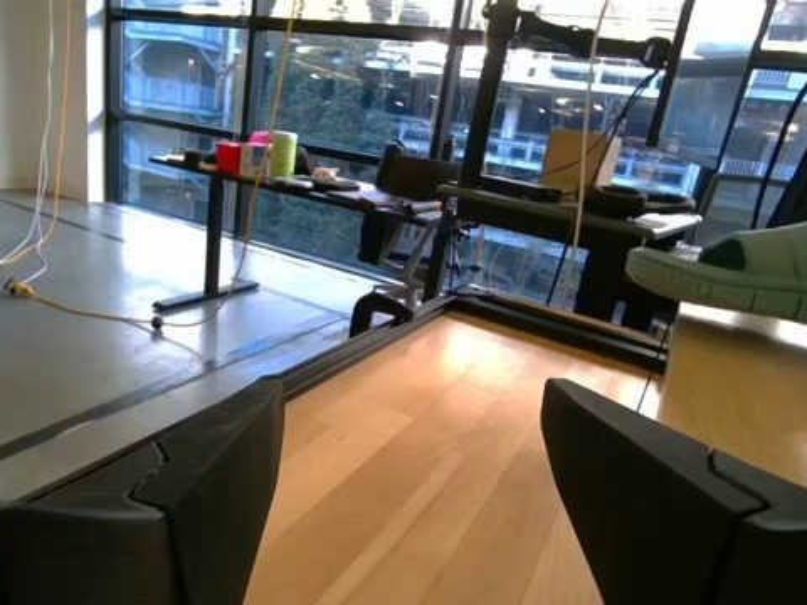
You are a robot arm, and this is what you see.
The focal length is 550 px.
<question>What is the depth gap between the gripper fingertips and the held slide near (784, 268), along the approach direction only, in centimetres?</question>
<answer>26.6</answer>
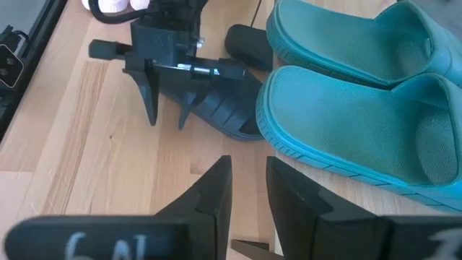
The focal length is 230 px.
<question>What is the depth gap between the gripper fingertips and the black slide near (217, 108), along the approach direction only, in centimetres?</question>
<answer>21.0</answer>
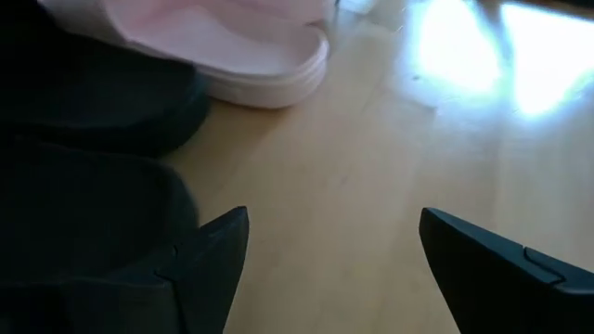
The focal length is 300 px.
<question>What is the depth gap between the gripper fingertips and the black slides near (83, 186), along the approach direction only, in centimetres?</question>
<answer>3.5</answer>
